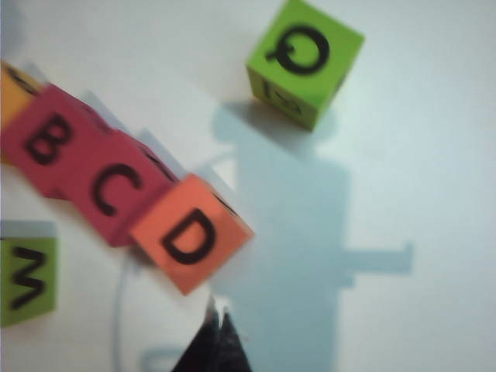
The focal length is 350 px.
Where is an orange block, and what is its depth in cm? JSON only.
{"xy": [190, 232], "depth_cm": 20.5}
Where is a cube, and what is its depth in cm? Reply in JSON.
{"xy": [298, 65], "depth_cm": 20.7}
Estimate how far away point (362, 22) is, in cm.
25.7
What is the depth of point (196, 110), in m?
0.263
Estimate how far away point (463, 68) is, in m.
0.249
